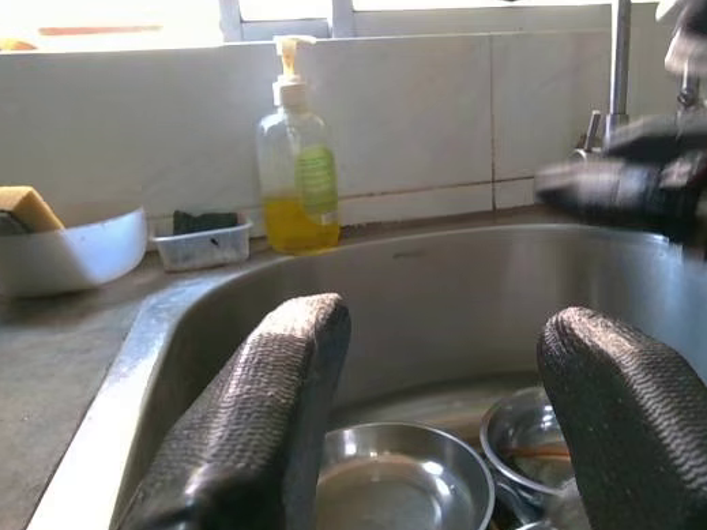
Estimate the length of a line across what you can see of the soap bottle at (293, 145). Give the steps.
Real span ≈ 18.6 cm
Opposite edges: (281, 39), (306, 251)
Apparent span = √((306 − 281)² + (251 − 39)²) = 213 px
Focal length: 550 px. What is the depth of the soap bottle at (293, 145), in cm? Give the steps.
Depth = focal length × real span ÷ apparent span = 550 × 18.6 ÷ 213 = 48.0 cm
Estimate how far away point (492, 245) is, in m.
0.56
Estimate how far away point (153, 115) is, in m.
0.51
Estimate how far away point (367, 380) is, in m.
0.56
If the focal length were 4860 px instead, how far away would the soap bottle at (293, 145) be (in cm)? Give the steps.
Depth = focal length × real span ÷ apparent span = 4860 × 18.6 ÷ 213 = 424.4 cm
